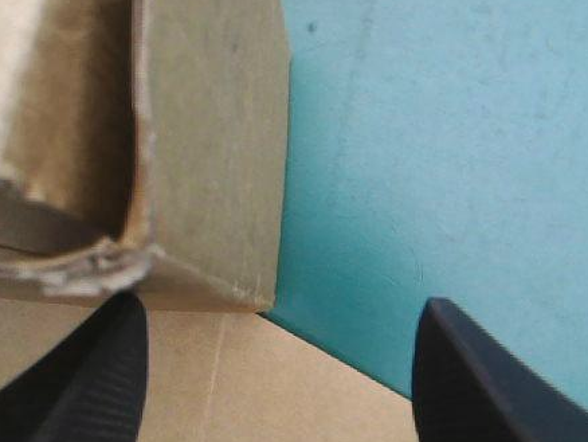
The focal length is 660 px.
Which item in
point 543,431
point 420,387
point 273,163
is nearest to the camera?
point 543,431

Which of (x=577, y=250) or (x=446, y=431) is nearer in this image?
(x=446, y=431)

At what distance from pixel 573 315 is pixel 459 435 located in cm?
17.0

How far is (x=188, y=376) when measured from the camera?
26.0 centimetres

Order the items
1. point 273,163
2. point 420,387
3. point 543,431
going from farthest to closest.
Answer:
point 273,163, point 420,387, point 543,431

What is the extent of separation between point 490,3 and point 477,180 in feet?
0.225

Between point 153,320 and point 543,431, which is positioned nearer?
point 543,431

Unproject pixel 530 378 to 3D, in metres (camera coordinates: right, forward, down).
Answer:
(0.032, 0.094, 0.021)

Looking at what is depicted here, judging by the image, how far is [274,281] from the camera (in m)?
0.245

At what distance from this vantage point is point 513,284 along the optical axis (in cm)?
25.3

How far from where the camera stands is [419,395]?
11.9cm

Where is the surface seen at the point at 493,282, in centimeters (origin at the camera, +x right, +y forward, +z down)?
(7.4, 25.3, 2.3)

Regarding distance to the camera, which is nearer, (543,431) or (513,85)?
(543,431)

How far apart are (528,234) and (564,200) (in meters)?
0.018

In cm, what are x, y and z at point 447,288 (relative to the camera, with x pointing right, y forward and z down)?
(5.8, 25.5, 2.5)

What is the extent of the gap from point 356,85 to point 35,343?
0.530 ft

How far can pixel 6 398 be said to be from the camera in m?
0.084

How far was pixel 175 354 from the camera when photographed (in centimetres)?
26.1

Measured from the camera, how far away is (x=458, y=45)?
10.02 inches

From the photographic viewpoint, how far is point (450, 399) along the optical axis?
0.339ft

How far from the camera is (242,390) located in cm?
25.9

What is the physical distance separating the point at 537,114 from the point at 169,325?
0.532ft

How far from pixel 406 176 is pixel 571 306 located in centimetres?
7.6
